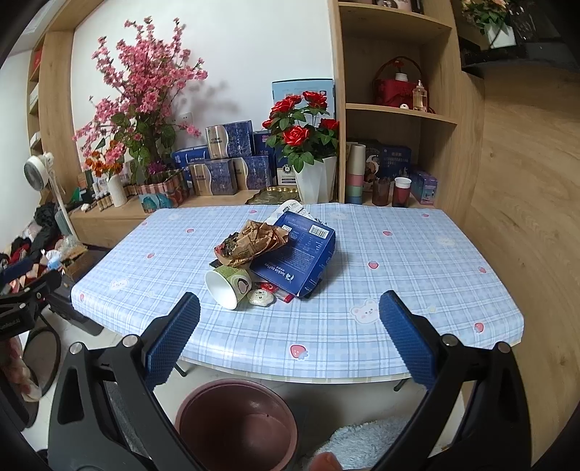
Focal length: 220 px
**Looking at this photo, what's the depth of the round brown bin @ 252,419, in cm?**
48.2 cm

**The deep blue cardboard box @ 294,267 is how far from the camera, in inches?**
16.4 in

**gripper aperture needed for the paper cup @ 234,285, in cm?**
7.5 cm

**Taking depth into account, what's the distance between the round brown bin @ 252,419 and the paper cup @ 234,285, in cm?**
47.6 cm

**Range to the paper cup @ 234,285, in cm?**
37.4 cm

